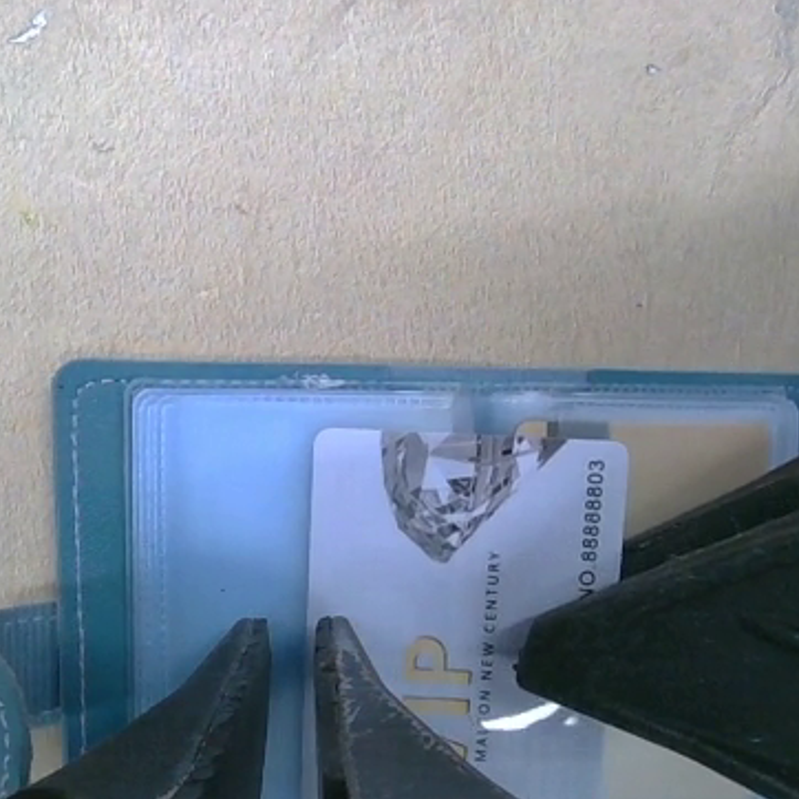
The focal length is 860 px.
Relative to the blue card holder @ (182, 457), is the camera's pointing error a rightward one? yes
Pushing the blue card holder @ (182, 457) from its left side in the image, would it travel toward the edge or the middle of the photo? the middle
